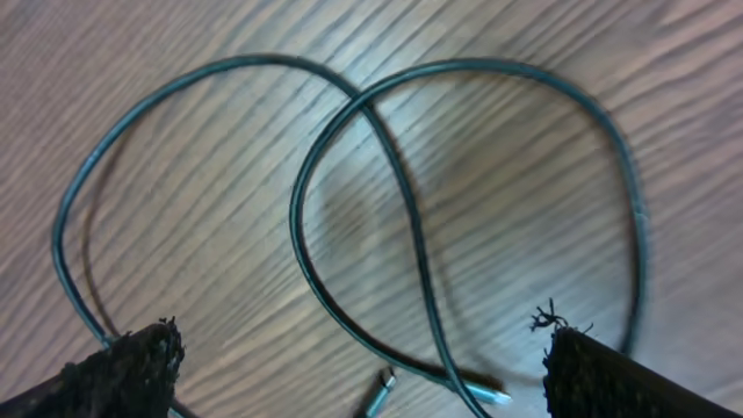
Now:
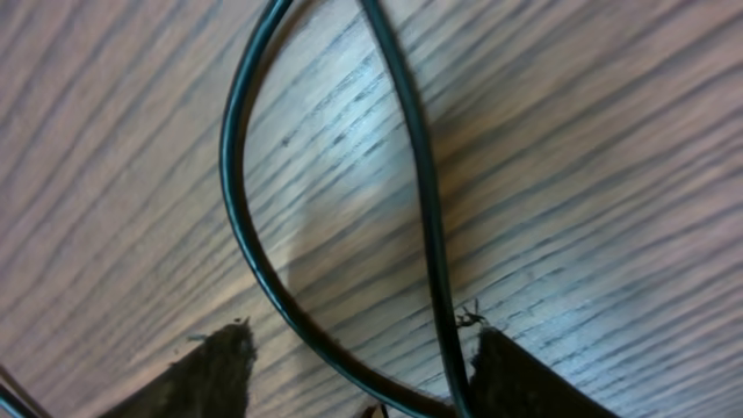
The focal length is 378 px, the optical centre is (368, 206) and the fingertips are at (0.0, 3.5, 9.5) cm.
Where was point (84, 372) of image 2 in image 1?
[189, 354]
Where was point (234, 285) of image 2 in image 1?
[295, 291]
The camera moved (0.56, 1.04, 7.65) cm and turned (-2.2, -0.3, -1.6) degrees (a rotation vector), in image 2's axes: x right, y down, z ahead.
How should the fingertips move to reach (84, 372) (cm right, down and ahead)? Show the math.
Match in image 1: (189, 354)
Lens distortion: small
With the camera's turn undone = (189, 354) rotated by (2.2, 0.3, 1.6) degrees = (190, 332)
Shift in x = 190 − 84 = 106 px
Pixels from centre = 190 − 368 = -178 px
Depth = (focal length × move right − pixels from centre × move ahead) / shift = (378 × 0.56 − (-178) × 7.65) / 106 = (211.68 − (-1361.7)) / 106 = 1573.38 / 106 = 14.8 cm
Right of the camera ≈ -11.3 cm
Down from the camera ≈ 6.6 cm
Offset = (right, down, depth) − fingertips = (-11.3, 6.6, 14.8) − (0.0, 3.5, 9.5) = (-11.3, 3.1, 5.3) cm
Would closing now pinch that exact spot? no
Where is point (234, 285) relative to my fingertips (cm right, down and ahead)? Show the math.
Match in image 1: (295, 291)
Lens distortion: small
With the camera's turn undone = (295, 291) rotated by (2.2, 0.3, 1.6) degrees = (295, 274)
Shift in x = 295 − 234 = 61 px
Pixels from centre = 295 − 368 = -73 px
Depth = (focal length × move right − pixels from centre × move ahead) / shift = (378 × 0.56 − (-73) × 7.65) / 61 = (211.68 − (-558.45)) / 61 = 770.13 / 61 = 12.6 cm
Right of the camera = (x − centre x) × depth / focal length = (234 − 368) × 12.6 / 378 = -4.5 cm
Down from the camera = (y − centre y) × depth / focal length = (285 − 206) × 12.6 / 378 = 2.6 cm
Offset = (right, down, depth) − fingertips = (-4.5, 2.6, 12.6) − (0.0, 3.5, 9.5) = (-4.5, -0.9, 3.1) cm
Would closing now pinch that exact spot? no
